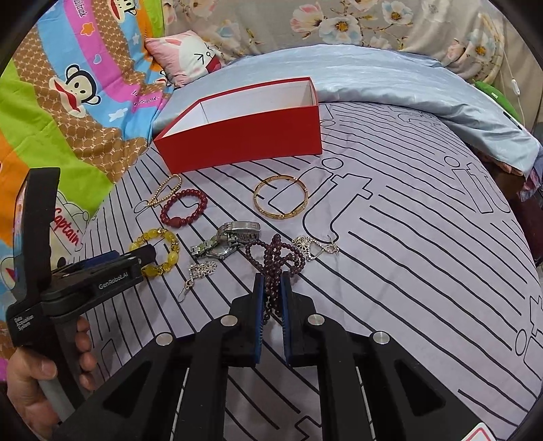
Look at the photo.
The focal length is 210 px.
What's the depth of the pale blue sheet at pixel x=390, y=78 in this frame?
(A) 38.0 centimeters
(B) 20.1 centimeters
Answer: (A)
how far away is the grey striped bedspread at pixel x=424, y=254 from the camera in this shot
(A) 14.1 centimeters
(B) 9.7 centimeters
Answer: (A)
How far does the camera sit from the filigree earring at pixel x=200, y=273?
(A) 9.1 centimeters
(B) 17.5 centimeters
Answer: (B)
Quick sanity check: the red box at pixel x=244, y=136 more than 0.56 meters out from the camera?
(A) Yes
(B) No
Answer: (B)
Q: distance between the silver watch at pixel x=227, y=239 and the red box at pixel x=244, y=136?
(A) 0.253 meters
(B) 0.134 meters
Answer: (B)
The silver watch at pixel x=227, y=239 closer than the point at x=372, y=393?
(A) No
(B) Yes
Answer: (A)
